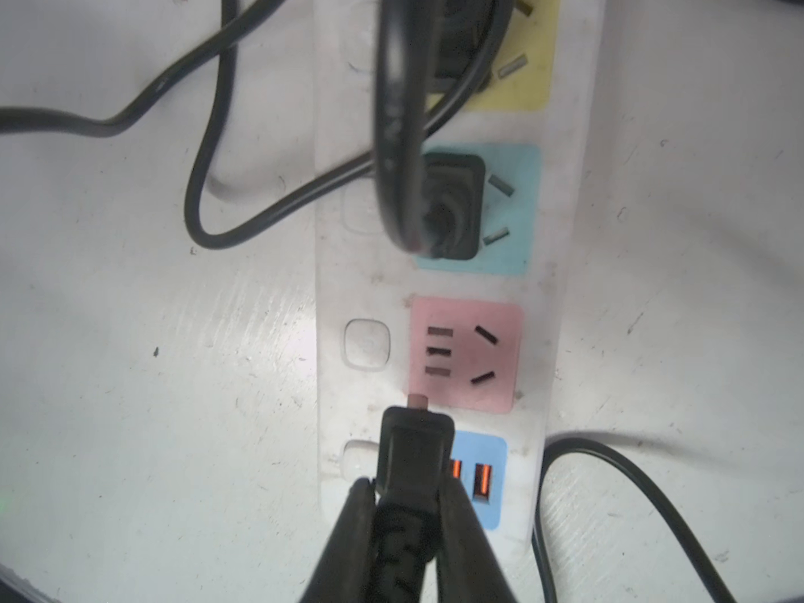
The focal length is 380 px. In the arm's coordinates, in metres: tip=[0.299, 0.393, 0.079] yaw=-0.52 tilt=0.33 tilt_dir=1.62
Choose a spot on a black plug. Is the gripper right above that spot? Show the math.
Black plug: at (414, 445)
Where the gripper would land: (396, 493)
Error right in the picture ≈ 0.005 m
Error up in the picture ≈ 0.012 m
Picture right, in the arm's axes = (cos(yaw), sin(yaw)) = (cos(-0.52), sin(-0.52)) = (0.868, -0.497)
Picture up, in the arm's axes = (-sin(yaw), cos(yaw)) = (0.497, 0.868)
Move = error right · picture right + error up · picture up = 0.005 · (0.868, -0.497) + 0.012 · (0.497, 0.868) = (0.010, 0.008) m
Goal = tip + move = (0.299, 0.393) + (0.010, 0.008) = (0.309, 0.401) m
Length of the move = √(0.010² + 0.008²) = 0.013 m
Lined up (within 0.02 m)? 0.013 < 0.02, so yes
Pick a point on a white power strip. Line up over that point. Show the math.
White power strip: at (575, 168)
Where the gripper would land: (396, 493)
Error right in the picture ≈ 0.045 m
Error up in the picture ≈ 0.075 m
Picture right, in the arm's axes = (cos(yaw), sin(yaw)) = (cos(-0.52), sin(-0.52)) = (0.868, -0.497)
Picture up, in the arm's axes = (-sin(yaw), cos(yaw)) = (0.497, 0.868)
Move = error right · picture right + error up · picture up = 0.045 · (0.868, -0.497) + 0.075 · (0.497, 0.868) = (0.076, 0.043) m
Goal = tip + move = (0.299, 0.393) + (0.076, 0.043) = (0.375, 0.436) m
Length of the move = √(0.076² + 0.043²) = 0.087 m
Already lined up (within 0.02 m)? 0.087 ≥ 0.02, so no
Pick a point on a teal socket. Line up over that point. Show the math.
Teal socket: at (517, 212)
Where the gripper would land: (396, 493)
Error right in the picture ≈ 0.030 m
Error up in the picture ≈ 0.064 m
Picture right, in the arm's axes = (cos(yaw), sin(yaw)) = (cos(-0.52), sin(-0.52)) = (0.868, -0.497)
Picture up, in the arm's axes = (-sin(yaw), cos(yaw)) = (0.497, 0.868)
Move = error right · picture right + error up · picture up = 0.030 · (0.868, -0.497) + 0.064 · (0.497, 0.868) = (0.058, 0.041) m
Goal = tip + move = (0.299, 0.393) + (0.058, 0.041) = (0.357, 0.434) m
Length of the move = √(0.058² + 0.041²) = 0.071 m
Already lined up (within 0.02 m)? 0.071 ≥ 0.02, so no
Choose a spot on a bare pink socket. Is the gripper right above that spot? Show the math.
Bare pink socket: at (464, 354)
Where the gripper would land: (396, 493)
Error right in the picture ≈ 0.017 m
Error up in the picture ≈ 0.020 m
Picture right, in the arm's axes = (cos(yaw), sin(yaw)) = (cos(-0.52), sin(-0.52)) = (0.868, -0.497)
Picture up, in the arm's axes = (-sin(yaw), cos(yaw)) = (0.497, 0.868)
Move = error right · picture right + error up · picture up = 0.017 · (0.868, -0.497) + 0.020 · (0.497, 0.868) = (0.025, 0.009) m
Goal = tip + move = (0.299, 0.393) + (0.025, 0.009) = (0.324, 0.402) m
Length of the move = √(0.025² + 0.009²) = 0.027 m
Lined up (within 0.02 m)? 0.027 ≥ 0.02, so no
